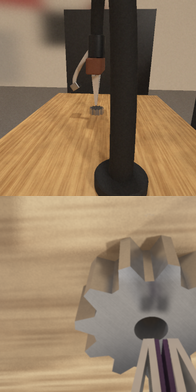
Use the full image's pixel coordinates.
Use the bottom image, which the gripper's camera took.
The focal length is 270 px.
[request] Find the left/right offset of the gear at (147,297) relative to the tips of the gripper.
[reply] 0.004 metres left
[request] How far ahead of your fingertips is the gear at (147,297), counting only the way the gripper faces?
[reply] About 0.011 metres
